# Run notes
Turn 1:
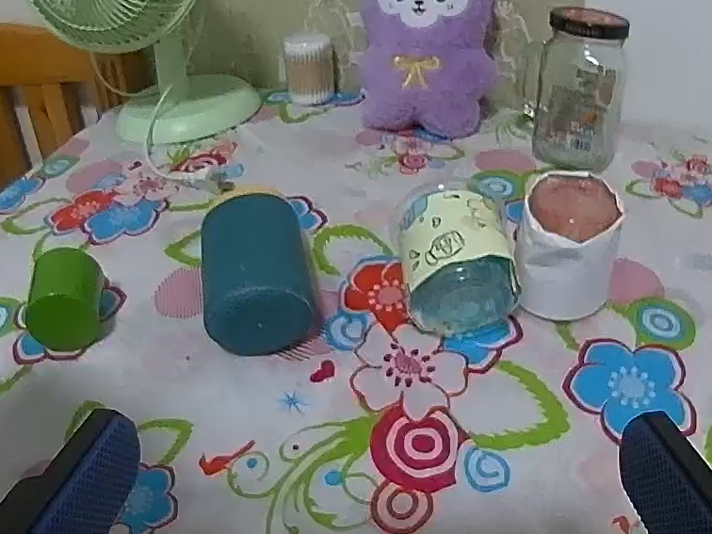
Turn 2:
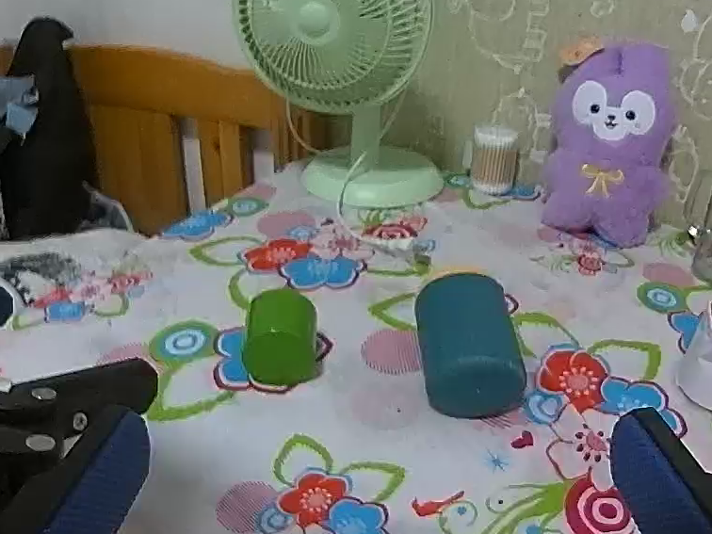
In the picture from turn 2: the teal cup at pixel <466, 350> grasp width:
0.065 m
